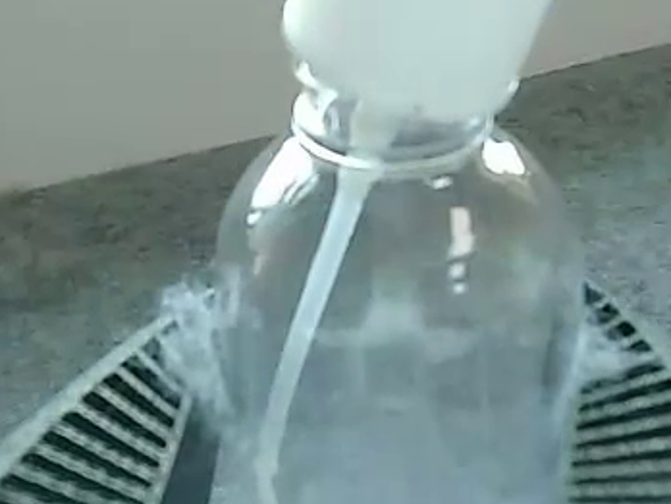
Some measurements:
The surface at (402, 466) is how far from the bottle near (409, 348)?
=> It's about 0.7 inches.
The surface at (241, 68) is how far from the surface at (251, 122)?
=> It's about 1.3 inches.
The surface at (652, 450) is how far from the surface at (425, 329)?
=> It's about 1.0 inches.
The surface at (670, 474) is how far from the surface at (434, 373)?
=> It's about 1.0 inches.
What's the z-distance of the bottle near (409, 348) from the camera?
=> It's roughly 4.0 inches from the lens.
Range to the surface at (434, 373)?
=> That's 4.0 inches.
